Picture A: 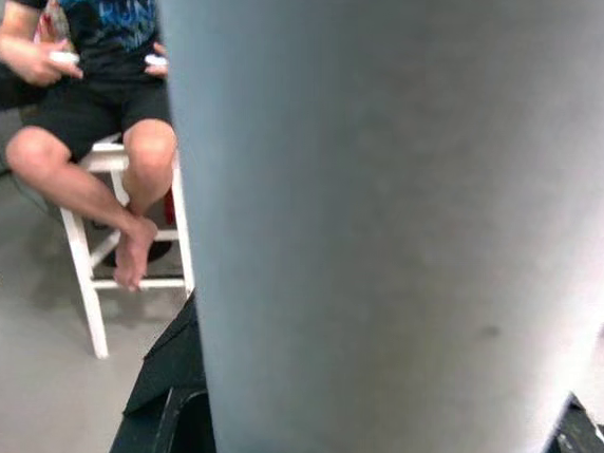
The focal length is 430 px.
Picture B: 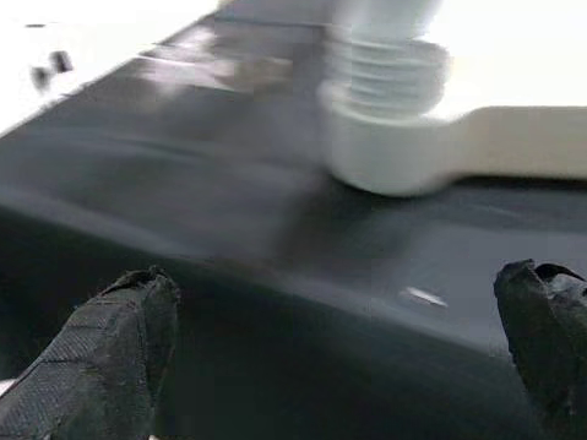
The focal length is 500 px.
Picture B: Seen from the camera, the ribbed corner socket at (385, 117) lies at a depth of 20.0 cm.
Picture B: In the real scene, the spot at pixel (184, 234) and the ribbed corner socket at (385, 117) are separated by 9.2 cm, point to point.
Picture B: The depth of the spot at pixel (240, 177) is 21.9 cm.
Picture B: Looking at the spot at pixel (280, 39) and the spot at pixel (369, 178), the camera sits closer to the spot at pixel (369, 178).
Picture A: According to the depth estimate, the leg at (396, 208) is 4.8 cm from the camera.
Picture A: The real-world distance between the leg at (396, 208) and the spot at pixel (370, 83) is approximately 1.4 cm.
